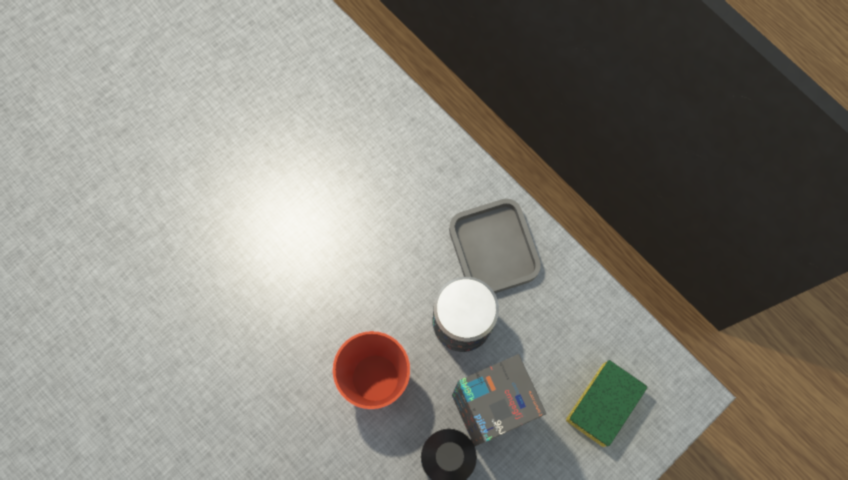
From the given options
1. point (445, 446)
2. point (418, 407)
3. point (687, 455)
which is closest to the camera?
point (445, 446)

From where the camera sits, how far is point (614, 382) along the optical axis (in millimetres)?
1173

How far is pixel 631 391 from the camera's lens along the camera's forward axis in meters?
1.171

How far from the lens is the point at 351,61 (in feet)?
4.277

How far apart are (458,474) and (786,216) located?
62.8 cm

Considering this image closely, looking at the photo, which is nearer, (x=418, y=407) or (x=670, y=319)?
(x=418, y=407)

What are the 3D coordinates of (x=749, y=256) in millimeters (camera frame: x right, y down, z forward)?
(519, 26, 1582)

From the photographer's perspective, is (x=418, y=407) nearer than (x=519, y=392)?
No

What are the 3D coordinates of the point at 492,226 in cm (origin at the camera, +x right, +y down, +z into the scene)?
(8.6, -1.7, 125.1)

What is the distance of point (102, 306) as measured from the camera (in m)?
1.229

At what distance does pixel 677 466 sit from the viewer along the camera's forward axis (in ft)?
6.213

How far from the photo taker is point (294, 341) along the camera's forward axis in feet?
4.002

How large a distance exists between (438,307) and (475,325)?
0.152ft

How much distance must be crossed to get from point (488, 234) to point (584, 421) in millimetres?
259

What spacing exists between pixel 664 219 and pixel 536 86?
0.326m

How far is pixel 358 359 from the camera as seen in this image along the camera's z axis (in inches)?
47.13

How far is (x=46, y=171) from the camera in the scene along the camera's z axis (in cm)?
126.8

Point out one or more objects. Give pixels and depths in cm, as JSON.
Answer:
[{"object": "box", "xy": [497, 400], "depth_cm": 100.2}, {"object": "cup", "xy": [371, 370], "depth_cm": 120.8}]
